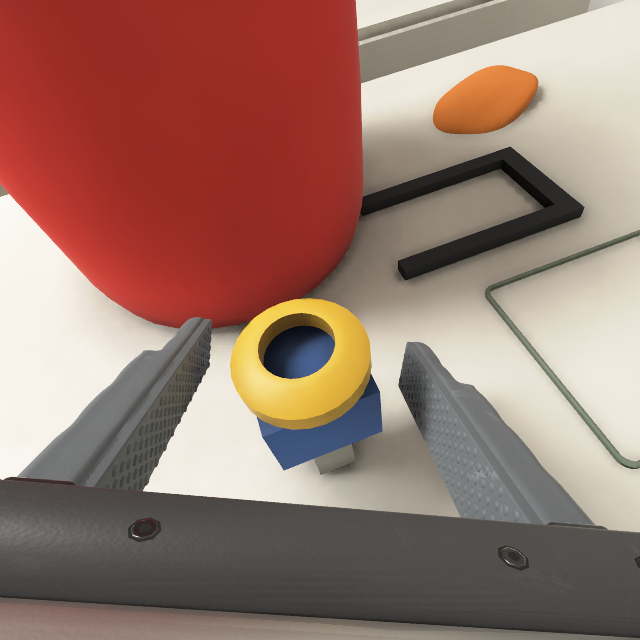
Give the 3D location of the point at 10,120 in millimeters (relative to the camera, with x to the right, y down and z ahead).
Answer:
(-126, -81, 176)

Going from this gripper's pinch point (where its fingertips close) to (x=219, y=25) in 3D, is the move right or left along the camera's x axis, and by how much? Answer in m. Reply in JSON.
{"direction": "left", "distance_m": 0.032}

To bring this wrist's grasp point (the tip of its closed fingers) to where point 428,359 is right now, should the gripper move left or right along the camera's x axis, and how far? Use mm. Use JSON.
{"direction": "right", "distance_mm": 53}

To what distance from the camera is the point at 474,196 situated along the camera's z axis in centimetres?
34.5

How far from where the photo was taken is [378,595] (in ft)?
0.197

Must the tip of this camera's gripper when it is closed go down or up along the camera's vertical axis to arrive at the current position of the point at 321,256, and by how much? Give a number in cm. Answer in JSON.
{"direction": "up", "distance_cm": 5.8}

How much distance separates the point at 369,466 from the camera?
0.229 meters

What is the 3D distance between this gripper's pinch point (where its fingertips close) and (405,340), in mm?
89

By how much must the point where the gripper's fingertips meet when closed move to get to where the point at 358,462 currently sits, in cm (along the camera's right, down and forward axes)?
(2.6, 6.0, 2.4)

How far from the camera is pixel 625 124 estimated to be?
0.373 m

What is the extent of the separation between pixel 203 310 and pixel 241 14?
0.535ft

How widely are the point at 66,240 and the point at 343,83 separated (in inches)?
6.91

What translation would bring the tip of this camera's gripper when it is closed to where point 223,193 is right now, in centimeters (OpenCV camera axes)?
(-4.1, -7.8, 0.3)

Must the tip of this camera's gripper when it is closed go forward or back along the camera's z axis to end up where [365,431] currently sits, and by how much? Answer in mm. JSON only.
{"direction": "back", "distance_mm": 33}

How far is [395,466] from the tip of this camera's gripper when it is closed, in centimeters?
7.9

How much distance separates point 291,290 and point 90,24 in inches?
6.84

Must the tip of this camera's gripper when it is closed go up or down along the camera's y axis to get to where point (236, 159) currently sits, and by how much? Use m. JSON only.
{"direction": "up", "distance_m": 0.091}

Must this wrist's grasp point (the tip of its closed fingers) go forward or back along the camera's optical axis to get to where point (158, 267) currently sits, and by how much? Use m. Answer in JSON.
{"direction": "forward", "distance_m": 0.034}

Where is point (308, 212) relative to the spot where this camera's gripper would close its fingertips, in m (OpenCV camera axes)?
(-0.001, -0.079, 0.043)

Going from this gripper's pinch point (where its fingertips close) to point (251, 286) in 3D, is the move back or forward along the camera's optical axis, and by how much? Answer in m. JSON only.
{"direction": "forward", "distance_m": 0.059}
